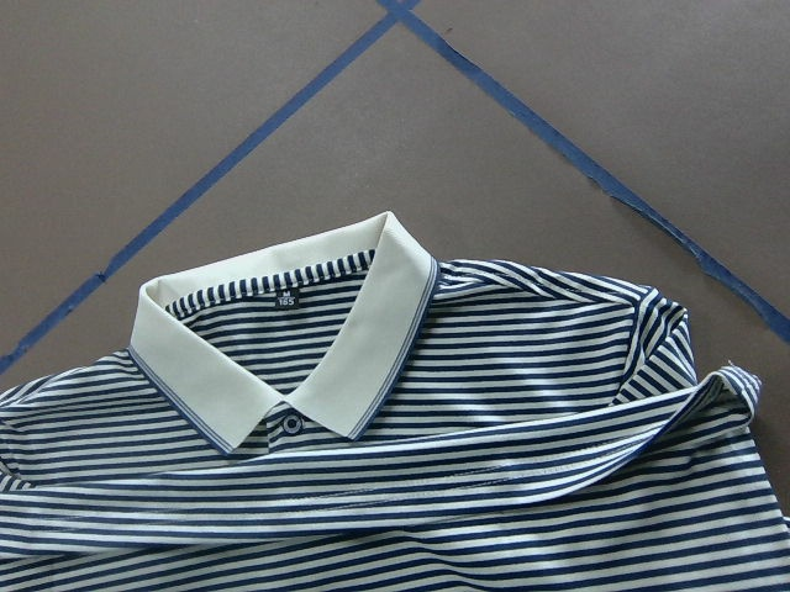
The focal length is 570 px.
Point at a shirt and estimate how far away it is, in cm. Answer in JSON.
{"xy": [336, 410], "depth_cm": 30.4}
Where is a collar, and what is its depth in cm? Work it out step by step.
Pixel: (220, 397)
Opposite edges: (158, 386), (426, 309)
Apparent span = √((426 - 158)² + (386 - 309)²) = 279 px
Actual span ≈ 16.0 cm
Distance from the camera = focal length × actual span / apparent span = 570 × 16.0 / 279 = 32.7 cm
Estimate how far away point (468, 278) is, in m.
0.32
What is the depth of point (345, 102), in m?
0.38
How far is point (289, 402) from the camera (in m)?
0.31
